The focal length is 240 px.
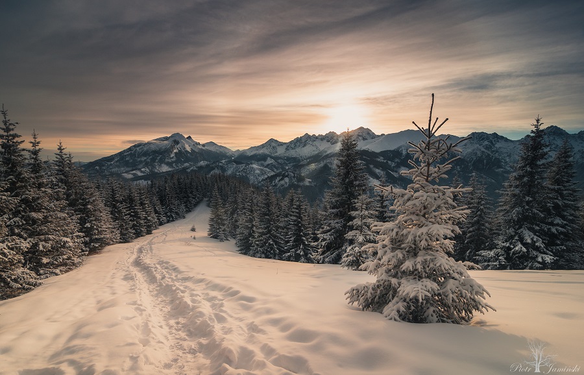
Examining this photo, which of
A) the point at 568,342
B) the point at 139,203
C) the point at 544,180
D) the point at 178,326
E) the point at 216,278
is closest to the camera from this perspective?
the point at 568,342

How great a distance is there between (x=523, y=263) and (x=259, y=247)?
98.2ft

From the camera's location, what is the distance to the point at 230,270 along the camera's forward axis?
14.4 m

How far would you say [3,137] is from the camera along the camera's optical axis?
53.4 ft

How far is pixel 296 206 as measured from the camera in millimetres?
33188

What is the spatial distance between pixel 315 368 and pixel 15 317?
11394 millimetres

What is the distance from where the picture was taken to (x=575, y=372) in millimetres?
3436

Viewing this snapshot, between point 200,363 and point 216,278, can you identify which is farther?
point 216,278

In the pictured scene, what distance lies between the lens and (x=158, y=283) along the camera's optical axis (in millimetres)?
12094

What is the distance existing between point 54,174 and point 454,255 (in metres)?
44.8

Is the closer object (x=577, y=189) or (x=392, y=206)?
(x=392, y=206)

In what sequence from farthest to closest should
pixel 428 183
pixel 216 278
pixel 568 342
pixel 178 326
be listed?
pixel 216 278
pixel 178 326
pixel 428 183
pixel 568 342

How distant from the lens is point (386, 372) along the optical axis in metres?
3.86

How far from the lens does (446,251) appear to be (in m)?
6.21

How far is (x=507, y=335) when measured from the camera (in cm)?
468

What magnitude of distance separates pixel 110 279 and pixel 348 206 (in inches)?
625

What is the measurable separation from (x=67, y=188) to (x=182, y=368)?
1151 inches

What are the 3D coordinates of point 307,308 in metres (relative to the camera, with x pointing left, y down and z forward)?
(-0.44, 3.46, 6.98)

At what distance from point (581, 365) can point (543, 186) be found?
892 inches

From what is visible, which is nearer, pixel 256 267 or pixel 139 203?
pixel 256 267

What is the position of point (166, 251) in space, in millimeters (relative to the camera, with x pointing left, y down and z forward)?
(12792, 6512, 24906)

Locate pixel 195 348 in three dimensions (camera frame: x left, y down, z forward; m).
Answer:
(2.34, 3.90, 5.93)

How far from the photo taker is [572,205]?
64.7 feet
